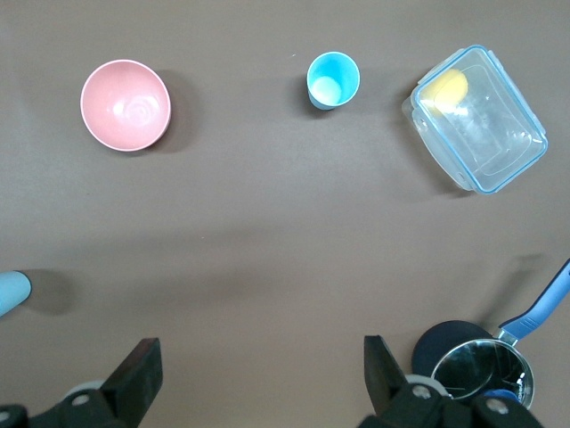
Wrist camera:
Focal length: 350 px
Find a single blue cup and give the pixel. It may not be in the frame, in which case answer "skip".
(333, 79)

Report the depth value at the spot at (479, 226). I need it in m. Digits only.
0.600

